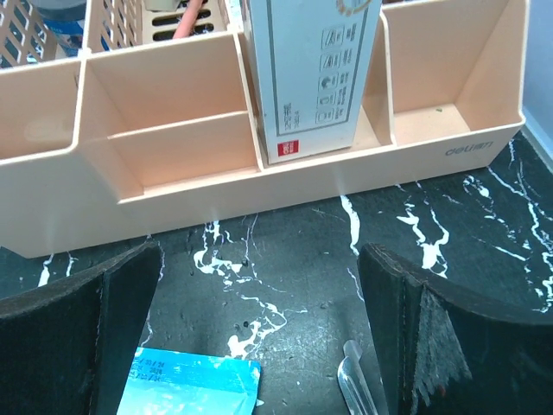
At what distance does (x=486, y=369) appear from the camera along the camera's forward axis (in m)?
0.06

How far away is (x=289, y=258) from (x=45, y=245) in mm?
151

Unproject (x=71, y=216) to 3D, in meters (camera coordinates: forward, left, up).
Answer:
(0.187, 0.114, -0.003)

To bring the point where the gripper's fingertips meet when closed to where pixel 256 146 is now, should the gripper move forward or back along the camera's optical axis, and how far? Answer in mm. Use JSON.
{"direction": "forward", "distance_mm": 41}

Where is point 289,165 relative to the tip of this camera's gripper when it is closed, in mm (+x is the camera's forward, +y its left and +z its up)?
(45, -15, 42)

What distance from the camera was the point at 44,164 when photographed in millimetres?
150

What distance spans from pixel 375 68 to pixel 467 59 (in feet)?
0.26

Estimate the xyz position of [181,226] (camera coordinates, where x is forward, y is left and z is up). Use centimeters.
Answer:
(22.2, 6.3, -1.0)

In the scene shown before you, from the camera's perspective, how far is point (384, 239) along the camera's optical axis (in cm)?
21.5

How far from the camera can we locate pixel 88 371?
0.09 m

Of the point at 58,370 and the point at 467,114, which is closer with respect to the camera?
the point at 58,370

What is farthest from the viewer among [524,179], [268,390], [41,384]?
[524,179]

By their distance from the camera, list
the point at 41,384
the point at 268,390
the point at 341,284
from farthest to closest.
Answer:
the point at 341,284, the point at 268,390, the point at 41,384

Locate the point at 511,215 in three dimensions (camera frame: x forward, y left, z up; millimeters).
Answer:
(219, -152, -3)

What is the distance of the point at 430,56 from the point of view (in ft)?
0.72

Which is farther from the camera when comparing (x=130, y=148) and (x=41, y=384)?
(x=130, y=148)

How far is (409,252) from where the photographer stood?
210mm

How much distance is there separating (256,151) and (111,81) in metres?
0.09

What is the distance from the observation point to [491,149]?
21.7cm

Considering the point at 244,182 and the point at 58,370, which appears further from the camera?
the point at 244,182

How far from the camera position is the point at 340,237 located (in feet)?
0.71

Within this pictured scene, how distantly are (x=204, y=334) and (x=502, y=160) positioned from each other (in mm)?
233

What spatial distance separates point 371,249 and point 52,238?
0.18 metres

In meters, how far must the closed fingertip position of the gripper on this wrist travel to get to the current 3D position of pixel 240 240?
0.07

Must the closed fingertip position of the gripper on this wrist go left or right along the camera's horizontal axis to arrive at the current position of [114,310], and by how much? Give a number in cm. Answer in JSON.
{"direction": "left", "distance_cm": 4.2}

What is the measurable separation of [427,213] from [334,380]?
119 millimetres

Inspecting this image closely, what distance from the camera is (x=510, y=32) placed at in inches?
7.86
